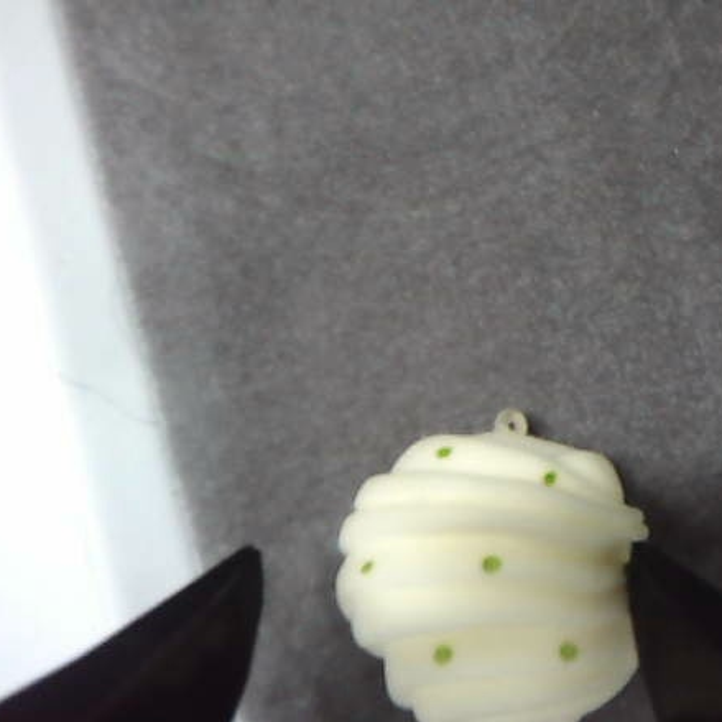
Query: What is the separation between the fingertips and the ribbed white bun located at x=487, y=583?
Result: 9 millimetres
